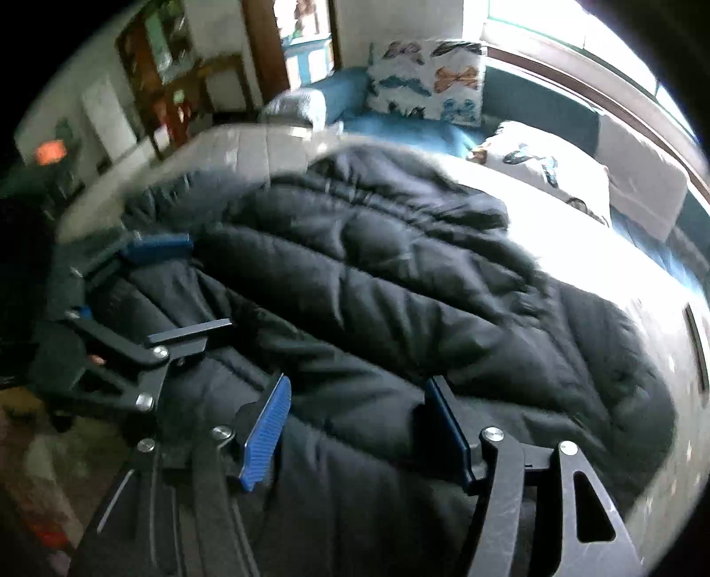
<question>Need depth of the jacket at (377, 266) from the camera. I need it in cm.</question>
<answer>14.3 cm</answer>
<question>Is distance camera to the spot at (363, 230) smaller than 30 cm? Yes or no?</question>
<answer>Yes</answer>
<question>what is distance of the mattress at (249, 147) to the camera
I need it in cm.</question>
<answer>34.4 cm</answer>
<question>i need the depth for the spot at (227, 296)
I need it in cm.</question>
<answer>14.9 cm</answer>
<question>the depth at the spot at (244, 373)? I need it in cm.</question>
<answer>12.8 cm</answer>
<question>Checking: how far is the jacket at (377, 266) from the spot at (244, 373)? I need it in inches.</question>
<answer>3.5 in</answer>
